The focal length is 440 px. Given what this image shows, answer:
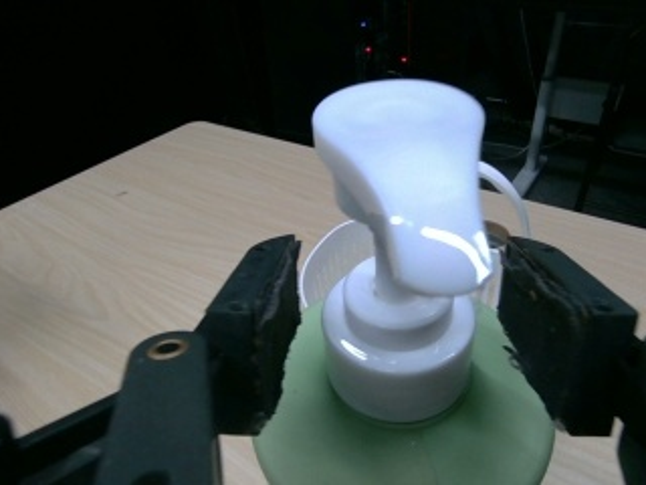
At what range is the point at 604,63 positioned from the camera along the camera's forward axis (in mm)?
1421

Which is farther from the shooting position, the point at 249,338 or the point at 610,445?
the point at 610,445

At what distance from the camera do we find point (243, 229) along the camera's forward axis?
0.504 metres

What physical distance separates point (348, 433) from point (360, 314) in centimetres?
4.2

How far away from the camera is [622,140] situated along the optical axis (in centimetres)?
102.0

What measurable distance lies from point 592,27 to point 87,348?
5.579 ft

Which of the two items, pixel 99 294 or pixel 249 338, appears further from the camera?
pixel 99 294

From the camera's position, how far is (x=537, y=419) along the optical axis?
0.102 metres

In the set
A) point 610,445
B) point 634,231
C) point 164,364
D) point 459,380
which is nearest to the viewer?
point 164,364

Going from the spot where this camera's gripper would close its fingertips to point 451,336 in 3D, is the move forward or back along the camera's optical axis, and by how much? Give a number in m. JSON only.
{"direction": "back", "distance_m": 0.030}

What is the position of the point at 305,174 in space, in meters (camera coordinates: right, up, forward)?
(-0.021, 0.090, 0.589)

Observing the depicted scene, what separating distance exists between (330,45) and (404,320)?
171.1 centimetres

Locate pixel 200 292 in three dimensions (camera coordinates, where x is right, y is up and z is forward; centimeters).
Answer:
(-11.4, -4.7, 42.7)

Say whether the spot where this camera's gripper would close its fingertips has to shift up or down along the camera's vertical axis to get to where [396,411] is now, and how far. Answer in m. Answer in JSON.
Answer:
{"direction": "down", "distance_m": 0.033}

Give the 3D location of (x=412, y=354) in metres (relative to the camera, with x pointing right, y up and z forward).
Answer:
(0.017, -0.021, 0.080)

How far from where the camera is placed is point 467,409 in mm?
106

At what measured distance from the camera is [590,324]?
6.2cm

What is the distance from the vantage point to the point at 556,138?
1770 millimetres

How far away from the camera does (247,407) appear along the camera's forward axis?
0.240ft

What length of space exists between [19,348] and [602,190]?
1.777 metres

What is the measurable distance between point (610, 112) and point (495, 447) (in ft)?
3.992

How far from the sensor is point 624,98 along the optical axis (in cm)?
102.9

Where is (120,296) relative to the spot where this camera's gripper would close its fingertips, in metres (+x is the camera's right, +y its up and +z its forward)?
(-0.211, -0.044, 0.325)

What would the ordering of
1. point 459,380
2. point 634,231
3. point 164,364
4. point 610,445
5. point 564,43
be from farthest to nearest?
point 564,43, point 634,231, point 610,445, point 459,380, point 164,364

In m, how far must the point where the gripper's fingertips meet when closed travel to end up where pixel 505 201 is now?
0.432

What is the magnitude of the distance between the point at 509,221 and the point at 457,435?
40.6 centimetres

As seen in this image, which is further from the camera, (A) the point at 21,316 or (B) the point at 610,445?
(A) the point at 21,316
